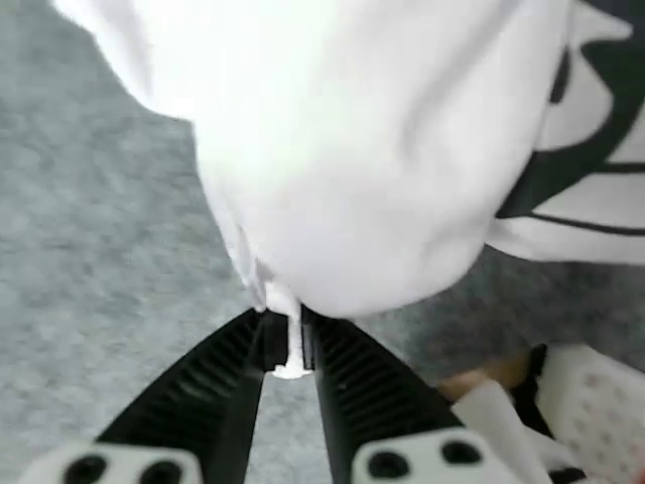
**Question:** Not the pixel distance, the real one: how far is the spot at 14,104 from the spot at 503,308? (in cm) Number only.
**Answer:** 15.6

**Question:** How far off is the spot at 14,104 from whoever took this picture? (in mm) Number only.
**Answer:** 124

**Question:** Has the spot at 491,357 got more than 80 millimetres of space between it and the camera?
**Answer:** yes

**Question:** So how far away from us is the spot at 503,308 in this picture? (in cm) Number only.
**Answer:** 14.8

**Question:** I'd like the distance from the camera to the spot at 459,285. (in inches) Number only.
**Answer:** 5.8

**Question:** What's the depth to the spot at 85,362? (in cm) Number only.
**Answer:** 16.0

